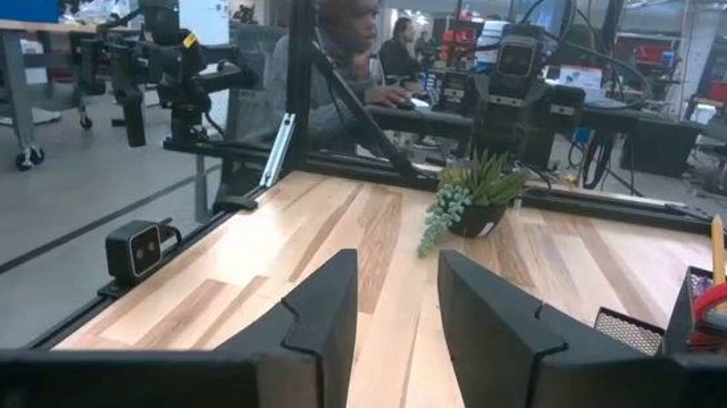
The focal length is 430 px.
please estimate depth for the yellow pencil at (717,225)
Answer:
~36.4 cm
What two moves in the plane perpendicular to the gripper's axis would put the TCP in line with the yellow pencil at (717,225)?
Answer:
Right by 29.6 cm, then down by 10.0 cm
